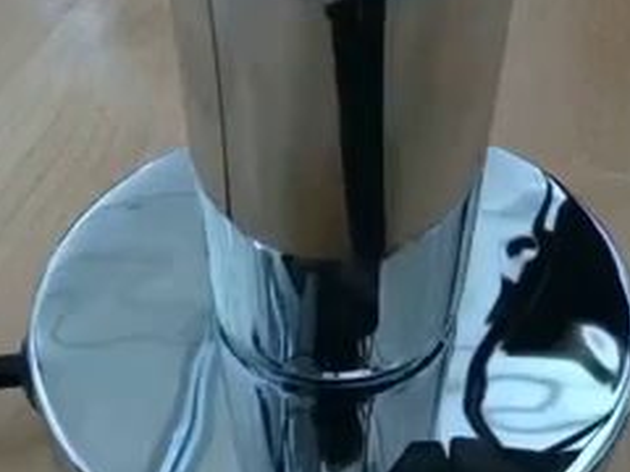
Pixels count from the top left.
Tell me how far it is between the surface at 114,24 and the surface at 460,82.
18.1 centimeters.

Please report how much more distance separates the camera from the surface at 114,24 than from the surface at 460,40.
16.5 centimeters.

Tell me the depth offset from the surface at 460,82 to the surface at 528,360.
3.9 centimeters.

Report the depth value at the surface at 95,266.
14.3 centimeters.

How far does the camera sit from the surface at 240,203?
9.6 centimeters.

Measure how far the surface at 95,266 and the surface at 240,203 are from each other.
5.5 centimeters.

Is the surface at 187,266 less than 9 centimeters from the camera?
No.

